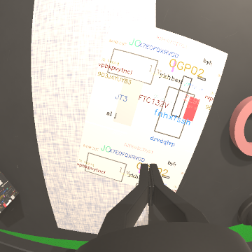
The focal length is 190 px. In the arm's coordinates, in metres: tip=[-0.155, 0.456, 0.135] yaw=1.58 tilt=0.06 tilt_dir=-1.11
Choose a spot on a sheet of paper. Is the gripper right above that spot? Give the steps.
Sheet of paper: at (148, 103)
Going straight down, the gripper lands at: (147, 114)
Error right in the picture ≈ 0.000 m
Error up in the picture ≈ 0.021 m
Picture right, in the arm's axes = (cos(yaw), sin(yaw)) = (cos(1.58), sin(1.58)) = (-0.009, 1.000)
Picture up, in the arm's axes = (-sin(yaw), cos(yaw)) = (-1.000, -0.009)
Move = error right × picture right + error up × picture up = 0.000 × (-0.009, 1.000) + 0.021 × (-1.000, -0.009) = (-0.021, 0.000) m
Target = tip + move = (-0.155, 0.456) + (-0.021, 0.000) = (-0.176, 0.456) m
Length of the move = √((-0.021)² + 0.000²) = 0.021 m
Lined up (within 0.02 m)? 0.021 ≥ 0.02, so no
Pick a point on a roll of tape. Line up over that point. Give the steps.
Roll of tape: at (241, 119)
Going straight down, the gripper lands at: (147, 114)
Error right in the picture ≈ 0.165 m
Error up in the picture ≈ 0.006 m, ignoring height (the point only appears below the landing spot because of the viewpoint)
Picture right, in the arm's axes = (cos(yaw), sin(yaw)) = (cos(1.58), sin(1.58)) = (-0.009, 1.000)
Picture up, in the arm's axes = (-sin(yaw), cos(yaw)) = (-1.000, -0.009)
Move = error right × picture right + error up × picture up = 0.165 × (-0.009, 1.000) + 0.006 × (-1.000, -0.009) = (-0.007, 0.165) m
Target = tip + move = (-0.155, 0.456) + (-0.007, 0.165) = (-0.162, 0.621) m
Length of the move = √((-0.007)² + 0.165²) = 0.165 m
Already lined up (within 0.02 m)? 0.165 ≥ 0.02, so no
